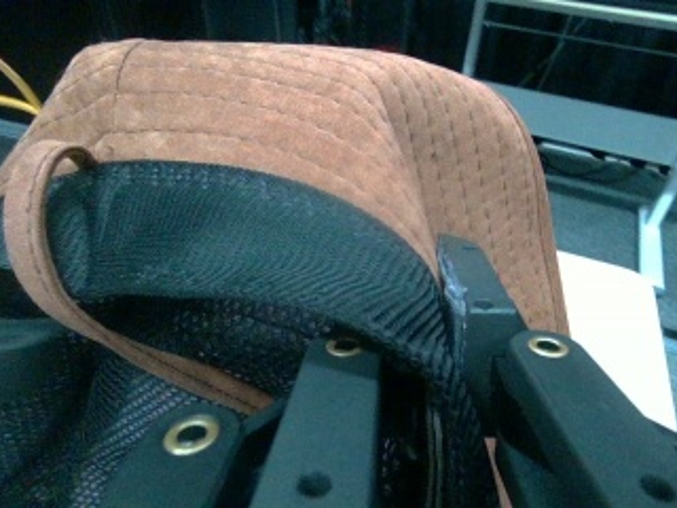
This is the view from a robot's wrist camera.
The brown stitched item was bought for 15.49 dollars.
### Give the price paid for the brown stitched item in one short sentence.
The brown stitched item cost 15.49 dollars.

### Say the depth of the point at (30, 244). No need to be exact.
8 centimeters

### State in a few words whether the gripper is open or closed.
Closed on the dark mesh

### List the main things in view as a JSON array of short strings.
["brown stitched hat", "dark mesh fabric", "black gripper fingers", "white flat sheet", "grey metal frame", "yellow cable"]

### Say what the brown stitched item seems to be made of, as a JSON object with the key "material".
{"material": "suede"}

